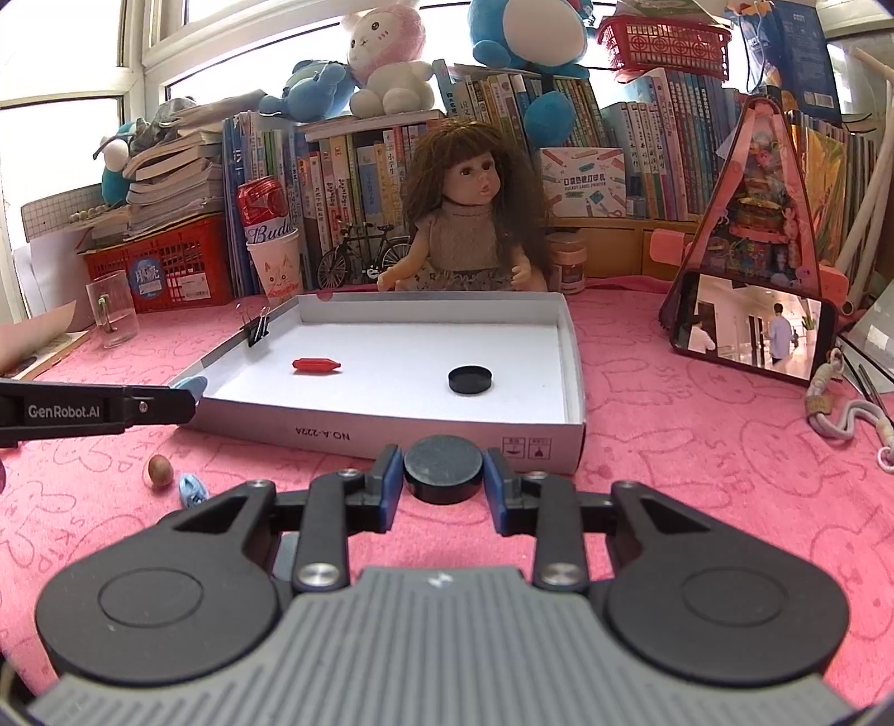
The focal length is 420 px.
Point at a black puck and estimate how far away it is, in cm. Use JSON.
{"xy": [467, 379], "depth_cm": 31.9}
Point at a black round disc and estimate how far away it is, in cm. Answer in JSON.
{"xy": [454, 482], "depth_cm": 13.2}
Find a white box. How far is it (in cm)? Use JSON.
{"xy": [395, 346], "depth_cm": 39.8}
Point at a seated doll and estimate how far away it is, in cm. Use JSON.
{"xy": [473, 205], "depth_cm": 46.6}
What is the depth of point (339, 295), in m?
0.464
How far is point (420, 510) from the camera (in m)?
0.211
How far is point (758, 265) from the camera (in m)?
0.311
